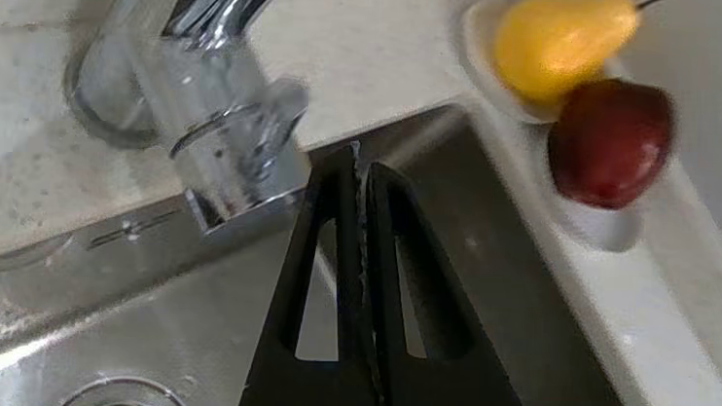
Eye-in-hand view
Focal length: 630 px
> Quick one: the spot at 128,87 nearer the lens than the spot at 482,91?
Yes.
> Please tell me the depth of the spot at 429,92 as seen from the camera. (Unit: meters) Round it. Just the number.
0.43
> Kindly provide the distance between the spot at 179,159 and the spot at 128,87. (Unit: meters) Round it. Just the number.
0.04
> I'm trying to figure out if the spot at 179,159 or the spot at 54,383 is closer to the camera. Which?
spot at 179,159
